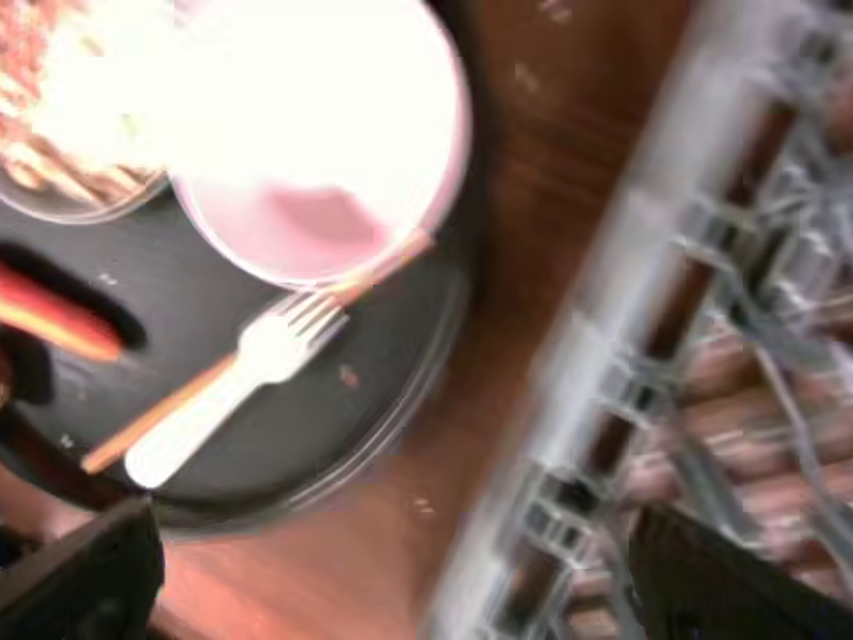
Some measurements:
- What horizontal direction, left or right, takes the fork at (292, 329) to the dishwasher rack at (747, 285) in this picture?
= right
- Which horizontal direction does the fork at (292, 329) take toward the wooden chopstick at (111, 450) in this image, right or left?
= left
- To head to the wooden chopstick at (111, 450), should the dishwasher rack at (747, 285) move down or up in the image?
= down
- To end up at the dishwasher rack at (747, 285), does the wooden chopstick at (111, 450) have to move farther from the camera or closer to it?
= closer
